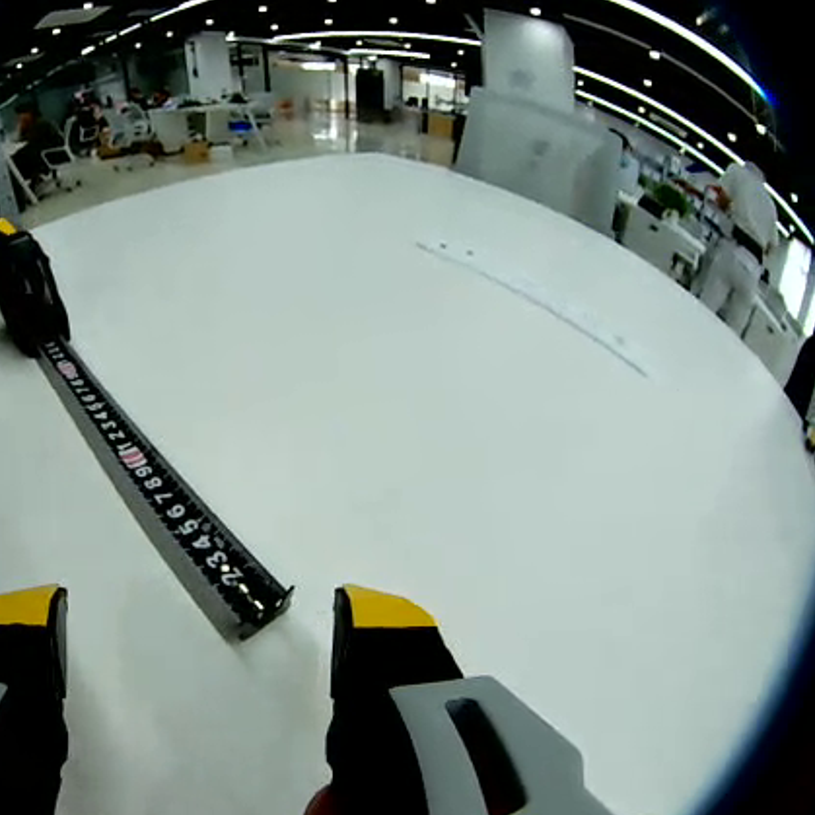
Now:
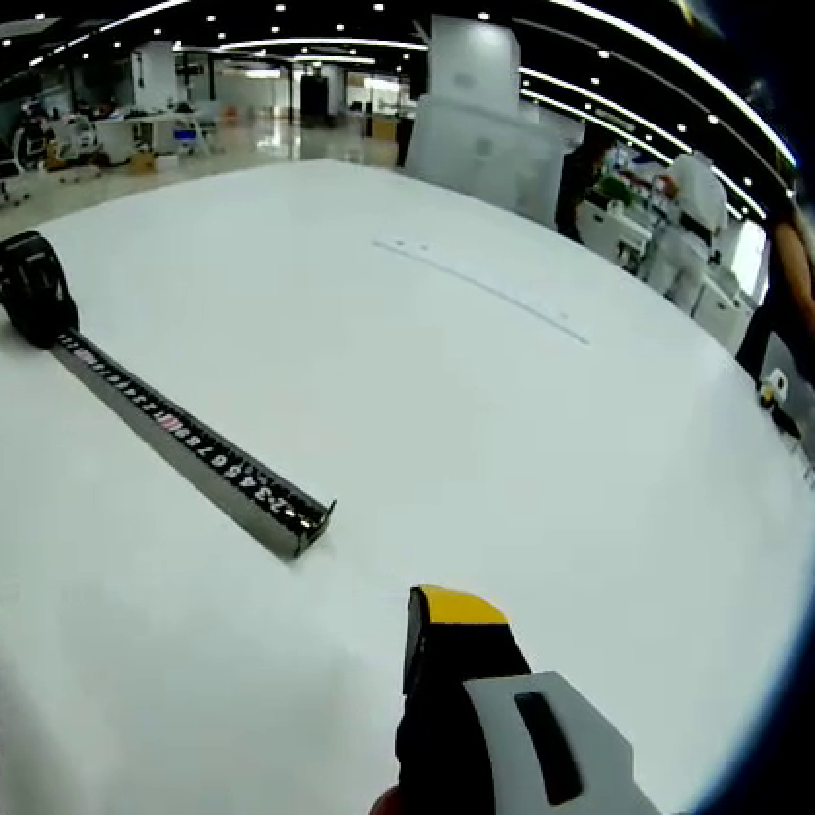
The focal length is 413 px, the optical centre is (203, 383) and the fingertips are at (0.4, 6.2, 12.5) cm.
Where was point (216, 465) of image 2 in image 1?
[171, 517]
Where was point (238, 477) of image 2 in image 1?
[192, 535]
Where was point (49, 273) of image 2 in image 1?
[32, 278]
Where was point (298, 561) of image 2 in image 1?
[245, 643]
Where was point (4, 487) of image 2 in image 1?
out of view
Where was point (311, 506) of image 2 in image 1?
[268, 585]
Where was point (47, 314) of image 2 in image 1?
[37, 320]
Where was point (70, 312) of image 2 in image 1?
[60, 318]
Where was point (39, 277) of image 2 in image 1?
[22, 281]
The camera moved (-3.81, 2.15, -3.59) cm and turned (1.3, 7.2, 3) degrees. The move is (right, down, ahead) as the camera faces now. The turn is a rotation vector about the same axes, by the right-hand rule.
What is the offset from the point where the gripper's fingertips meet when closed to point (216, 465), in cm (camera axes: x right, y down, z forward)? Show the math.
Same point in image 1: (171, 517)
Lens distortion: small
Corrected for the turn = (171, 517) rotated by (-1.3, -7.2, -3) degrees = (125, 533)
Disparity in x = 125 - 216 = -91 px
Pixels from centre = 125 - 203 = -78 px
Depth = (focal length · move right - pixels from centre · move ahead) / disparity = (413 · (-3.81) - (-78) · (-3.59)) / (-91) = (-1573.53 - 280.02) / (-91) = -1853.55 / (-91) = 20.4 cm
Right of the camera = (x - centre x) · depth / focal length = (216 - 203) · 20.4 / 413 = 0.6 cm
Down from the camera = (y - centre y) · depth / focal length = (465 - 383) · 20.4 / 413 = 4.1 cm
Offset = (right, down, depth) - fingertips = (0.6, 4.1, 20.4) - (0.4, 6.2, 12.5) = (0.2, -2.1, 7.9) cm
Between the fingers? no
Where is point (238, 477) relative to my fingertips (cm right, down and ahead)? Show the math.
Same point in image 1: (192, 535)
Lens distortion: small
Corrected for the turn = (192, 535) rotated by (-1.3, -7.2, -3) degrees = (148, 549)
Disparity in x = 148 - 238 = -90 px
Pixels from centre = 148 - 203 = -55 px
Depth = (focal length · move right - pixels from centre · move ahead) / disparity = (413 · (-3.81) - (-55) · (-3.59)) / (-90) = (-1573.53 - 197.45) / (-90) = -1770.98 / (-90) = 19.7 cm
Right of the camera = (x - centre x) · depth / focal length = (238 - 203) · 19.7 / 413 = 1.7 cm
Down from the camera = (y - centre y) · depth / focal length = (477 - 383) · 19.7 / 413 = 4.5 cm
Offset = (right, down, depth) - fingertips = (1.7, 4.5, 19.7) - (0.4, 6.2, 12.5) = (1.3, -1.7, 7.2) cm
Between the fingers? no
